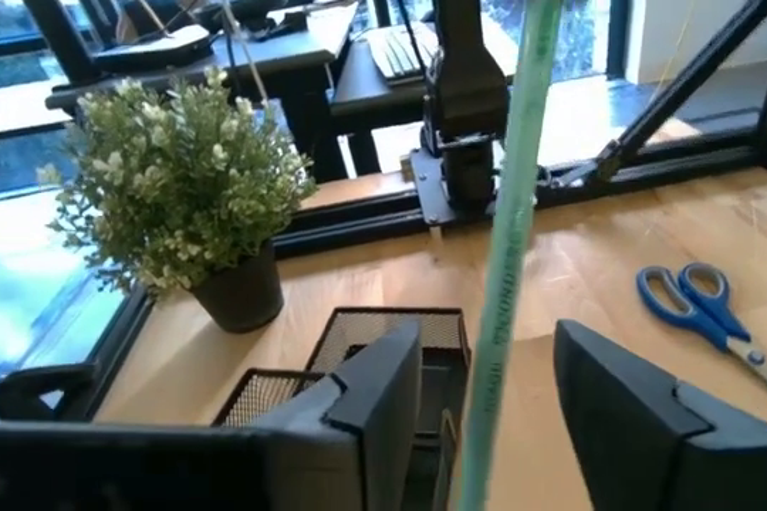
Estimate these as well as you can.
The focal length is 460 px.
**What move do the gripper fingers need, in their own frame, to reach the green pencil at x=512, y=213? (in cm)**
0.4 to the right; 3.2 up; 0.5 back

